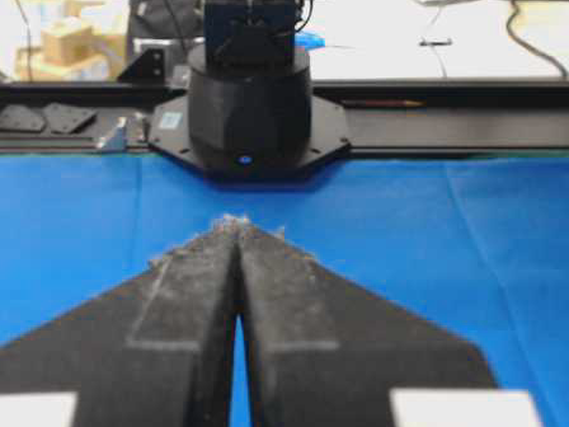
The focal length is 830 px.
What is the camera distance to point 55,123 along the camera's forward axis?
853 mm

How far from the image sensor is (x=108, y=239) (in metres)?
0.668

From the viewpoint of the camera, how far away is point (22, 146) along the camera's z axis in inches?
32.05

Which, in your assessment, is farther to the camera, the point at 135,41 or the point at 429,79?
the point at 135,41

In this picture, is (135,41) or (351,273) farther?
(135,41)

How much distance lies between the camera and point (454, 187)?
2.502 ft

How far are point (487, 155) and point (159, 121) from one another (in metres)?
0.323

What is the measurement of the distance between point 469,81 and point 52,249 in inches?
21.39

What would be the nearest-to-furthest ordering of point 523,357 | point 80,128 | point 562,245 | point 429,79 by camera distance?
1. point 523,357
2. point 562,245
3. point 80,128
4. point 429,79

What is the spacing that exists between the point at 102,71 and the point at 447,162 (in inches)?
76.66

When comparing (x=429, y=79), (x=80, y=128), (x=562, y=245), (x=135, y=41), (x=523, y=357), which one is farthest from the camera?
(x=135, y=41)

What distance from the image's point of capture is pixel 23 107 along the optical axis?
890 mm

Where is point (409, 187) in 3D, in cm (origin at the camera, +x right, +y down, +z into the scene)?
(11.4, -2.4, 75.9)

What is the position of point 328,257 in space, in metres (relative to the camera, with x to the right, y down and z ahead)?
(0.035, 0.035, 0.662)

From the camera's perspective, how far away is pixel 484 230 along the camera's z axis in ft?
2.309

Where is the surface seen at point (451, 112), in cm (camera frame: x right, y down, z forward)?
(18.6, -11.3, 93.2)

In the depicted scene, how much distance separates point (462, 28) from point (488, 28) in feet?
0.128

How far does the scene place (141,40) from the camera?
238.1 cm

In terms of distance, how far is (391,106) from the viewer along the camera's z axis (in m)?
0.939

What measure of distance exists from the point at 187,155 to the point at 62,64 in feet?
6.230

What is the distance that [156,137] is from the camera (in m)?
0.788

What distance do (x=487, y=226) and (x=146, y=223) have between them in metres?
0.287
